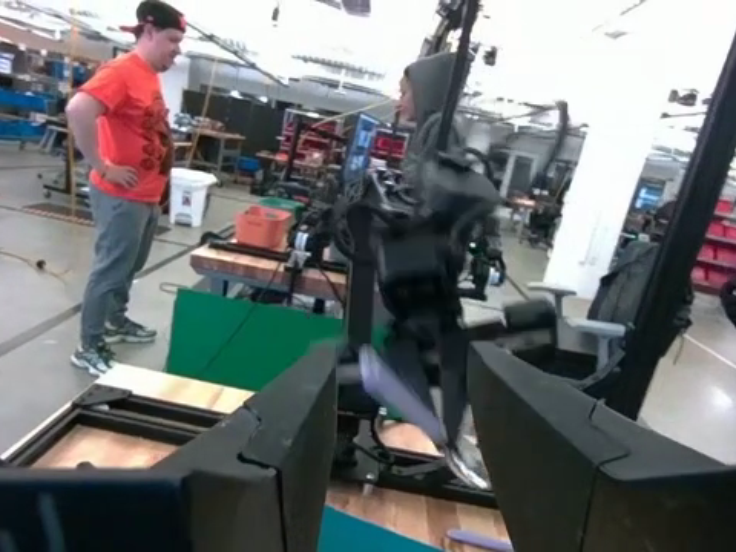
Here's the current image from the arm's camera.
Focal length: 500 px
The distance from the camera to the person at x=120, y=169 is 218.0 cm.
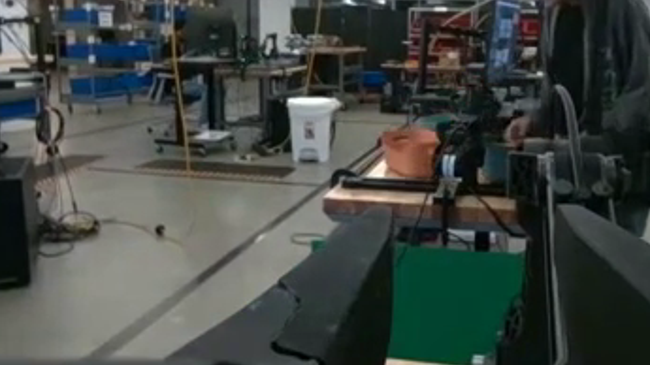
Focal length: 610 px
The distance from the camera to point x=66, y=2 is 575.4 cm.
